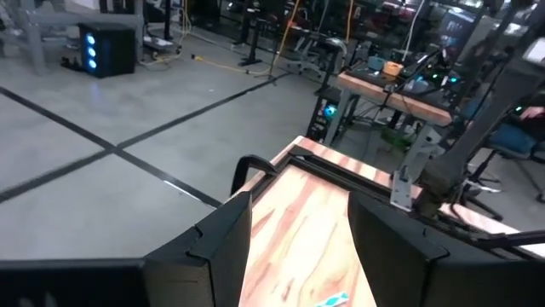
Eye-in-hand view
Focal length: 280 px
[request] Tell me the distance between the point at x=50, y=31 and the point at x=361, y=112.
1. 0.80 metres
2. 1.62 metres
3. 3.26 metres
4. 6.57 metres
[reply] 3. 3.26 metres
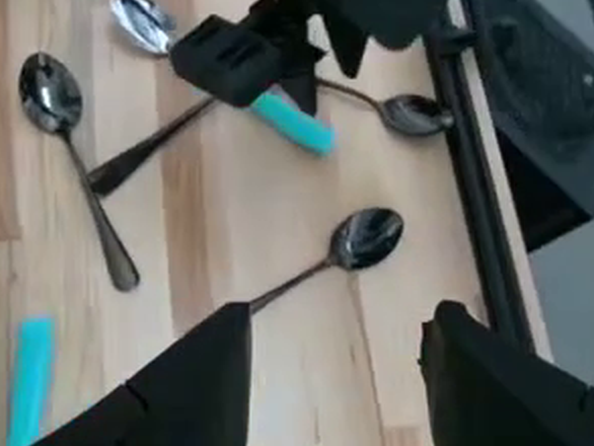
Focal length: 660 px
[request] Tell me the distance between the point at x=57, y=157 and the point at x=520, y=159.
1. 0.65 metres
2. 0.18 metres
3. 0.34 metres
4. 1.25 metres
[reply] 1. 0.65 metres
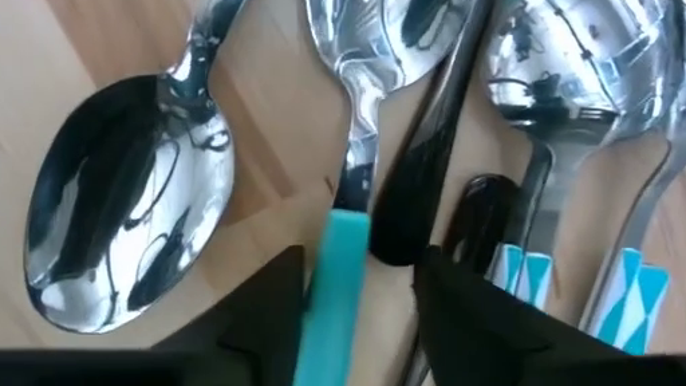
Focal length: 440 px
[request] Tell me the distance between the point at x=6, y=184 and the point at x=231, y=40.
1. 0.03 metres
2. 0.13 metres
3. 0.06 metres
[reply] 3. 0.06 metres
